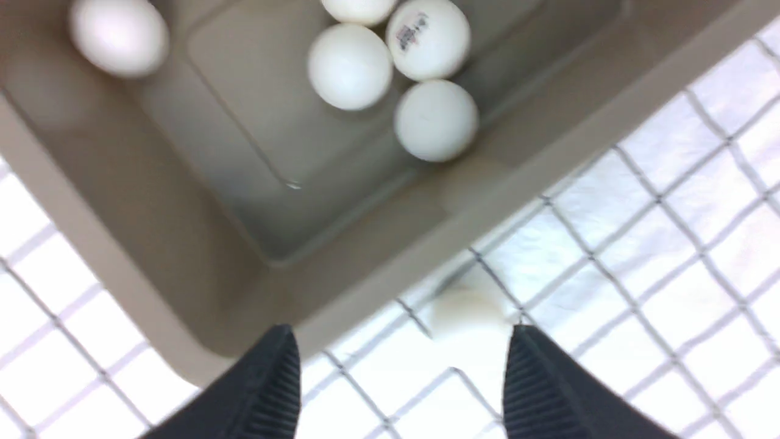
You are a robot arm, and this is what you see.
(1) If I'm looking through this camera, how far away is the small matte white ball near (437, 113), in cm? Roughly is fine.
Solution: 26 centimetres
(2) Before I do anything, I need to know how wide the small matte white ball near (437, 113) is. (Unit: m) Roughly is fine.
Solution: 0.04 metres
